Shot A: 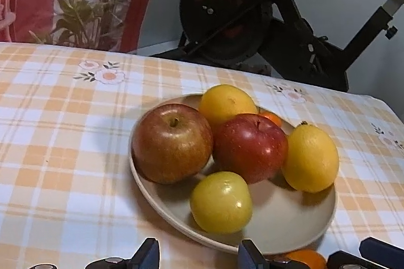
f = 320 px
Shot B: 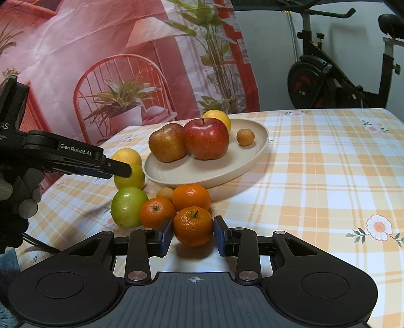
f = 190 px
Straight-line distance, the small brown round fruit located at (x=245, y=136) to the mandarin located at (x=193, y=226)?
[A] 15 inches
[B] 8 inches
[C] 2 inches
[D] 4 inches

[B] 8 inches

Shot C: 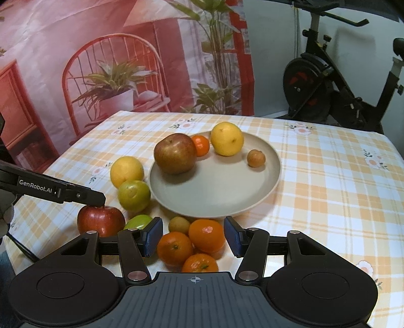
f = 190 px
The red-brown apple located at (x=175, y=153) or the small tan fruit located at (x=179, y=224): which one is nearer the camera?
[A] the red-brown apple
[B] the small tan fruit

[B] the small tan fruit

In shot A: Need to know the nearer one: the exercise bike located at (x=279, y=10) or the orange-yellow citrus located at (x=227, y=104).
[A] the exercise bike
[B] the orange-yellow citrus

[B] the orange-yellow citrus

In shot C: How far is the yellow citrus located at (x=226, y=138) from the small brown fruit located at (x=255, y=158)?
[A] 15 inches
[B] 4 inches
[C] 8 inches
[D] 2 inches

[D] 2 inches

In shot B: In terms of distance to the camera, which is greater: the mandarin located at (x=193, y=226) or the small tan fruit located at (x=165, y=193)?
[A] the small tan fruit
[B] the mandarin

[A] the small tan fruit

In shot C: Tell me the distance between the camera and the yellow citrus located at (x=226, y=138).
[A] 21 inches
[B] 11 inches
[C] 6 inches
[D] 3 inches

[B] 11 inches

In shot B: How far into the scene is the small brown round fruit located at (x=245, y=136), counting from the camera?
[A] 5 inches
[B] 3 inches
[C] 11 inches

[C] 11 inches

